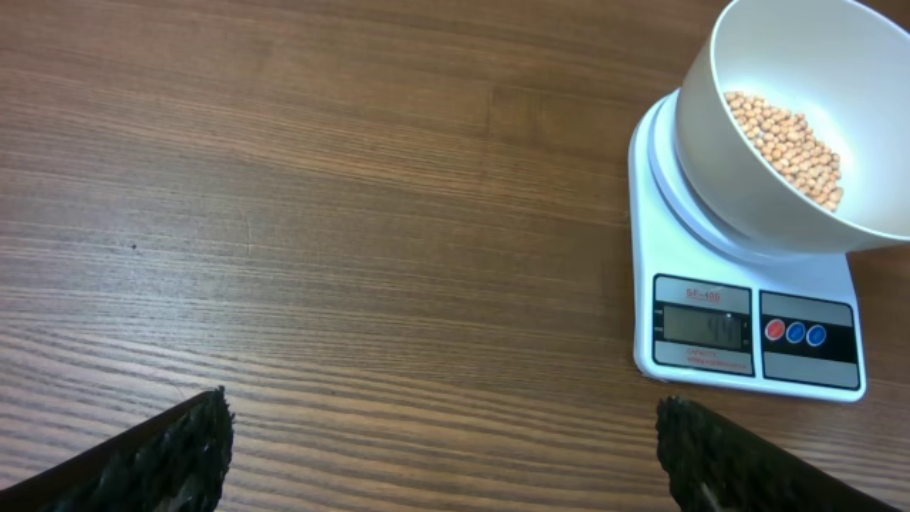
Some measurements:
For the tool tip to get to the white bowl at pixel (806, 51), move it 0.232 metres to the right, 0.061 metres up and 0.262 metres forward.
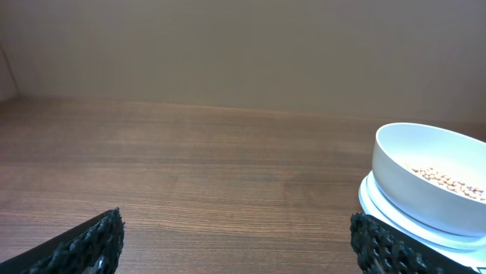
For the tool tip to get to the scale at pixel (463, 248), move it 0.236 metres to the right, 0.149 metres down and 0.113 metres forward.
